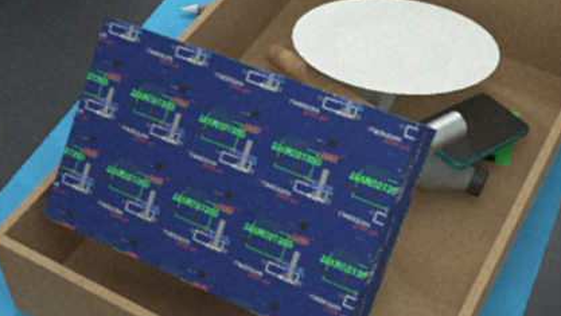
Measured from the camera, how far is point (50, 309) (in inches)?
32.82

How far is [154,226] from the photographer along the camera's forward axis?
0.76 metres

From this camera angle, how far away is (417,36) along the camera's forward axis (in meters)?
1.05

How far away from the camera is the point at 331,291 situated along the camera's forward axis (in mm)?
704

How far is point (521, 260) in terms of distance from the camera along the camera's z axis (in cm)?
93.6

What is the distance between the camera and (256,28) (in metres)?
1.13

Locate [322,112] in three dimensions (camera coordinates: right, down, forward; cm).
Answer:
(3.3, -3.6, 71.2)

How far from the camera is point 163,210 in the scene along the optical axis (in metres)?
0.76

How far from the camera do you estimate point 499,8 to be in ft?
3.58

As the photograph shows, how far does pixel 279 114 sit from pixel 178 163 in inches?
3.90

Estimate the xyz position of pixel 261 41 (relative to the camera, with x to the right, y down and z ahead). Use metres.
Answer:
(-0.024, -0.148, 1.144)

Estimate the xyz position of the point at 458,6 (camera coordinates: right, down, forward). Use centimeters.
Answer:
(21.9, -18.7, 111.9)

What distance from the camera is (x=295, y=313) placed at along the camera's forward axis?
2.345ft
